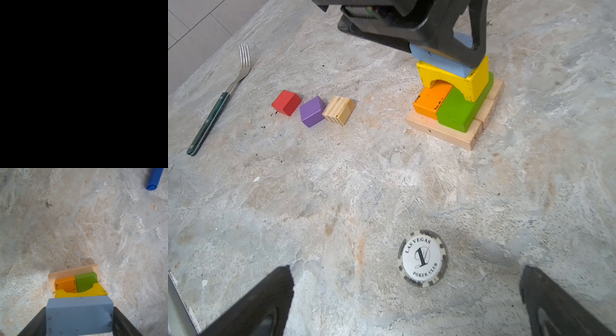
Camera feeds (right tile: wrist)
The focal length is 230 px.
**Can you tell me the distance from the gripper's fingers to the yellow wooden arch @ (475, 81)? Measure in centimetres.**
15.7 centimetres.

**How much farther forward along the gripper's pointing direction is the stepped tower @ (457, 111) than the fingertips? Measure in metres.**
0.143 metres.

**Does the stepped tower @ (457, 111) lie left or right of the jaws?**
Right.

